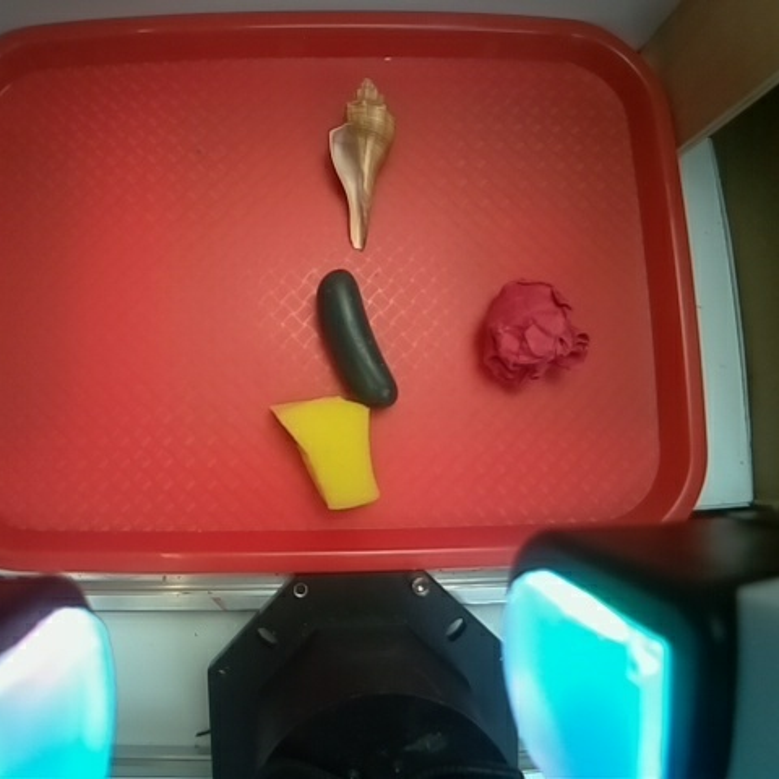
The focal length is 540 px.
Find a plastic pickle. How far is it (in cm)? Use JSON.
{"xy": [356, 336], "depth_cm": 26.0}
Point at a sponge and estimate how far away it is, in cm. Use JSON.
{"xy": [333, 450], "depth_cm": 24.9}
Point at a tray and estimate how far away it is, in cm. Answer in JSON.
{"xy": [143, 325], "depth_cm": 28.1}
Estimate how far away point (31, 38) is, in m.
0.285
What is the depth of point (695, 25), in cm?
25.8
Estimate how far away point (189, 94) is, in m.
0.294
